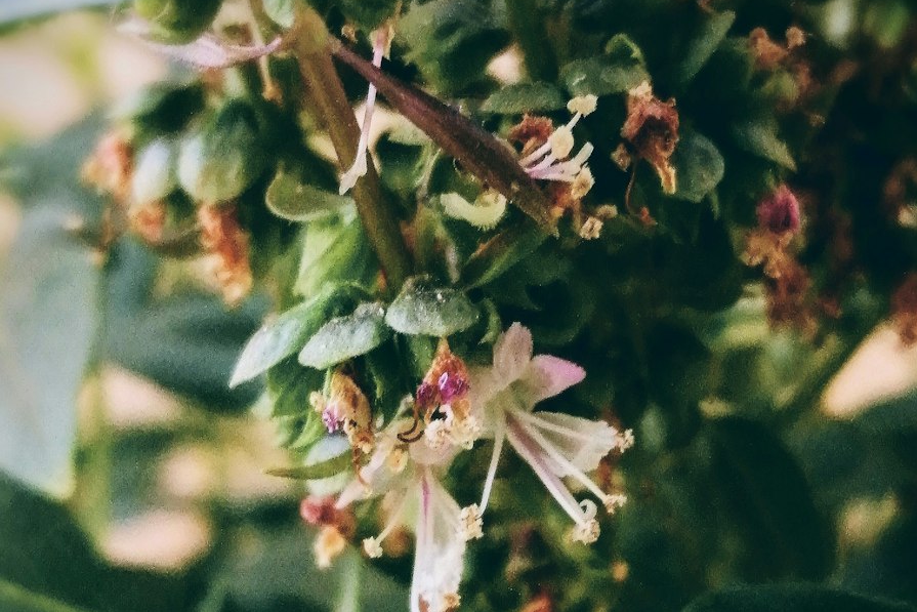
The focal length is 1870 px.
From this vantage point, how far off is the green stem at pixel <346, 155> (cm)? Just the number.
Answer:
10.3
